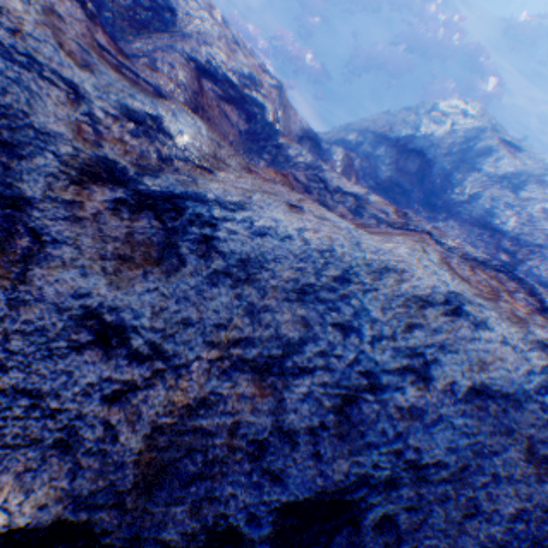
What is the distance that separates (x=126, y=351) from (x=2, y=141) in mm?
987

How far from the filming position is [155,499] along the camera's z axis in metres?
2.16

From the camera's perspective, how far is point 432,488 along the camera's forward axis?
2.57m

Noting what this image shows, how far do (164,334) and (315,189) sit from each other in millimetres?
2318

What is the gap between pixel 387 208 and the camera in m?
4.61

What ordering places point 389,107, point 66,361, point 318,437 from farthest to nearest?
point 389,107, point 318,437, point 66,361

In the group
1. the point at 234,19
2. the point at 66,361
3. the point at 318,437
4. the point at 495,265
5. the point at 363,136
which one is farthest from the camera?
the point at 234,19

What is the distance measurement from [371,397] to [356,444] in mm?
222

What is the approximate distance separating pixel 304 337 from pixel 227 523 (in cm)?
86

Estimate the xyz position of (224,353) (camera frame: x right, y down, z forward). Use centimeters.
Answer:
(-23, 34, 241)

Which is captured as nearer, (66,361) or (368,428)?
(66,361)

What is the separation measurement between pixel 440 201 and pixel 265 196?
5303 mm

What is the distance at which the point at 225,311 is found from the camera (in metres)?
2.47

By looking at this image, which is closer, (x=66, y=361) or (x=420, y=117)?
(x=66, y=361)

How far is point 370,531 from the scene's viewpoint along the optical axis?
2447 millimetres

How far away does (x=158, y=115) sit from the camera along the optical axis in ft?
9.54

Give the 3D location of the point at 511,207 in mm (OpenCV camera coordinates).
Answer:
(3087, -916, 7660)

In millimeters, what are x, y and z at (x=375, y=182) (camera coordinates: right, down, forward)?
(1299, -1224, 7407)

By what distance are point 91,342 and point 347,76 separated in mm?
19134

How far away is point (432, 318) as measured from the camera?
9.66ft

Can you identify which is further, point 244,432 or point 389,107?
point 389,107

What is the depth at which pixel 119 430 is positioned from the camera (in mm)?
2050

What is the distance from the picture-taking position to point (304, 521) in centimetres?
236
